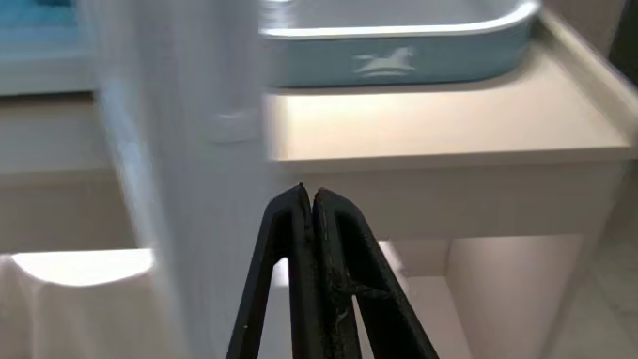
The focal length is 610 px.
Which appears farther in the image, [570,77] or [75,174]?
[570,77]

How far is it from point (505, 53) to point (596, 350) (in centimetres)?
107.4

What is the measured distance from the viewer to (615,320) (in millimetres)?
1540

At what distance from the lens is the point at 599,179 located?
57.7 centimetres

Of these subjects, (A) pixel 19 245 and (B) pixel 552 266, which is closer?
(A) pixel 19 245

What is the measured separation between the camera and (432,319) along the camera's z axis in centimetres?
103.0

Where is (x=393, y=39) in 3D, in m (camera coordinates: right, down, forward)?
(0.069, -0.134, 0.618)

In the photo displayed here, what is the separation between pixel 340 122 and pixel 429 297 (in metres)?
0.575

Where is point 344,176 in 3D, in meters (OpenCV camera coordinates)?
(0.020, -0.002, 0.545)

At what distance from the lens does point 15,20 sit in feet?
2.121

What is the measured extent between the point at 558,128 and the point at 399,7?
324 millimetres

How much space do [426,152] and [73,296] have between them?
49.0cm

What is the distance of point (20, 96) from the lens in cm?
61.2

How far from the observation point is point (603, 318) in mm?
1543

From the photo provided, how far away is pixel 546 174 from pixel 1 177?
1.575ft

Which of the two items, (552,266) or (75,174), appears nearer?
(75,174)

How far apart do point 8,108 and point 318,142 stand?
311 millimetres

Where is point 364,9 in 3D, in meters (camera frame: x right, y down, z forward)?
(0.054, -0.215, 0.821)

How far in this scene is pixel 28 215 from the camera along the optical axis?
54.1 centimetres

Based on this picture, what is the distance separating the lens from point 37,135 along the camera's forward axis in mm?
558

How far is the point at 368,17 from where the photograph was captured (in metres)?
0.796
